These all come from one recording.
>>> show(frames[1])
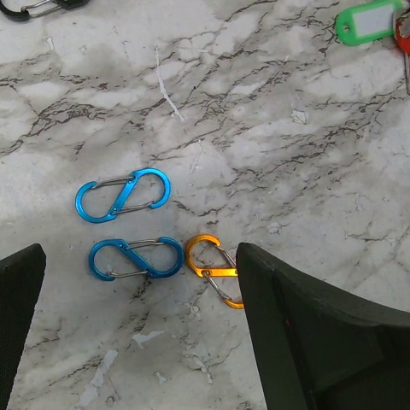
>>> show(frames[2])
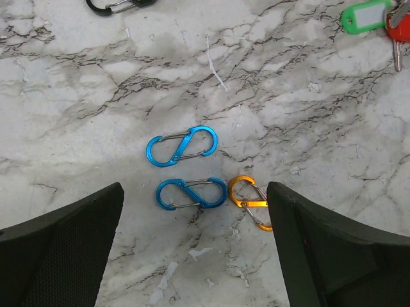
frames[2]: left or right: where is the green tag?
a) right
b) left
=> a)
